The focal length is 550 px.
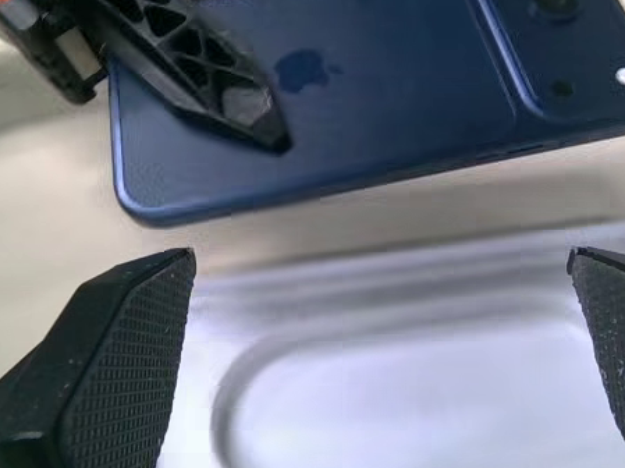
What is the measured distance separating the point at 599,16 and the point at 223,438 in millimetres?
174

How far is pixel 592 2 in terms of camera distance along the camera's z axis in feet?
0.556

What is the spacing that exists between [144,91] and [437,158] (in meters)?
0.082

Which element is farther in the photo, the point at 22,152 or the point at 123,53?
the point at 22,152

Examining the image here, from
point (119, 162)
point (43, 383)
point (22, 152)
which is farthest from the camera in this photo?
point (22, 152)

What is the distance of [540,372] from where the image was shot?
174mm

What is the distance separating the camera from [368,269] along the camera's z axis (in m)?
0.201

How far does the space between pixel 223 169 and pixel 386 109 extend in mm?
48

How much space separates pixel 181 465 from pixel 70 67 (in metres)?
0.125

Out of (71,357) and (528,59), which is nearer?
(71,357)

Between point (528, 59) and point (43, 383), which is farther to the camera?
point (528, 59)

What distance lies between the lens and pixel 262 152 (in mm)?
145

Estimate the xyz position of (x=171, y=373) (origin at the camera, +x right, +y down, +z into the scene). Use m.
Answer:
(-0.023, 0.023, 0.090)

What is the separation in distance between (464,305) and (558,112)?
7.3cm

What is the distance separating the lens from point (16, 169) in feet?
0.798

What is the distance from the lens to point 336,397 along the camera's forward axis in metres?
0.172

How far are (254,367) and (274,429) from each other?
2.2 centimetres

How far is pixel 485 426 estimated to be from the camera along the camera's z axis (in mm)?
164

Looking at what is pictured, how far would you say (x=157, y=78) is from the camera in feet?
0.488

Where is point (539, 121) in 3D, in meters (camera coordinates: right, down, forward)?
(0.064, -0.032, 0.151)

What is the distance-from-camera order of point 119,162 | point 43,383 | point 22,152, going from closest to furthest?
point 43,383 < point 119,162 < point 22,152

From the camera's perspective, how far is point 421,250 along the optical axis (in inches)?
8.08

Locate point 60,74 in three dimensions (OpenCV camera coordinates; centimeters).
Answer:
(-7.8, -5.0, 17.3)
